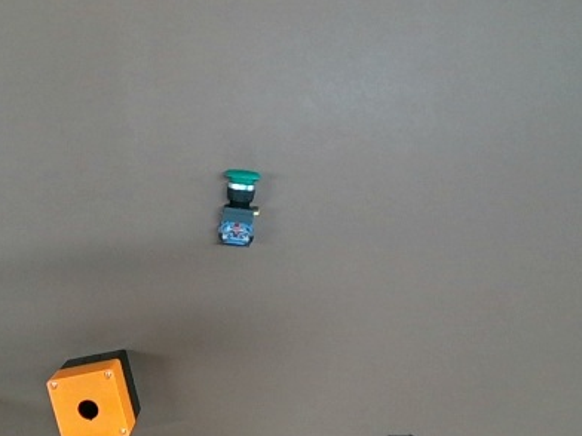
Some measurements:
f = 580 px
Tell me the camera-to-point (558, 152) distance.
635 mm
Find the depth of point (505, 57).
620 mm
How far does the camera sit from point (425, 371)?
658 mm
